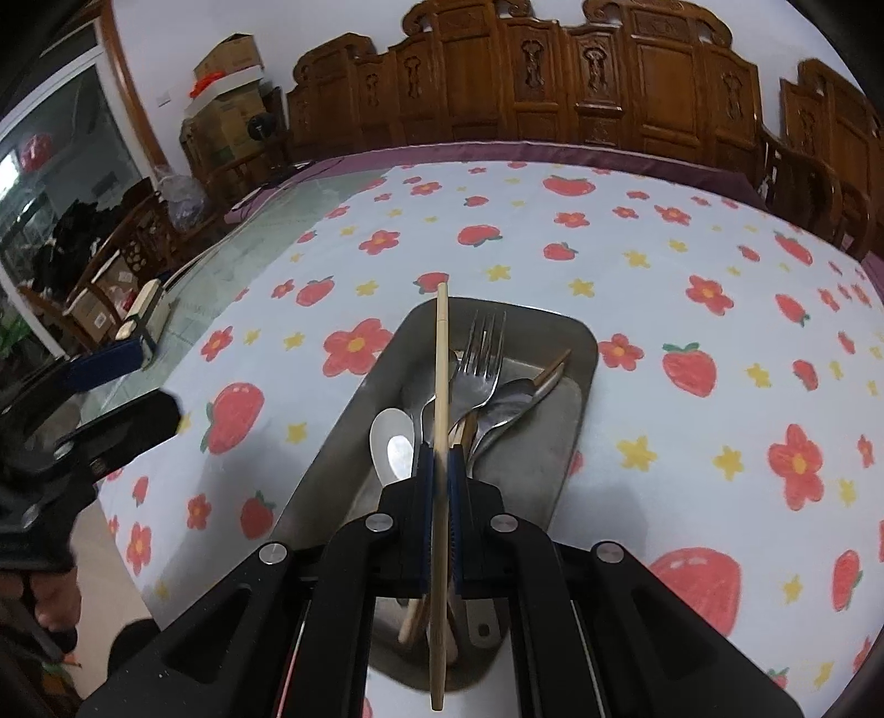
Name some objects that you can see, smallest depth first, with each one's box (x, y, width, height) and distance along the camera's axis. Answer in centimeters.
- silver metal spoon: [466, 363, 99, 114], 19.5 cm
- gray metal tray: [271, 297, 327, 393], 19.6 cm
- silver fork: [448, 312, 58, 119], 20.1 cm
- white spoon: [369, 408, 46, 78], 20.4 cm
- silver metal spoon: [402, 351, 57, 125], 21.4 cm
- clear plastic bag: [156, 166, 53, 65], 120.5 cm
- carved wooden chair: [180, 87, 112, 129], 124.9 cm

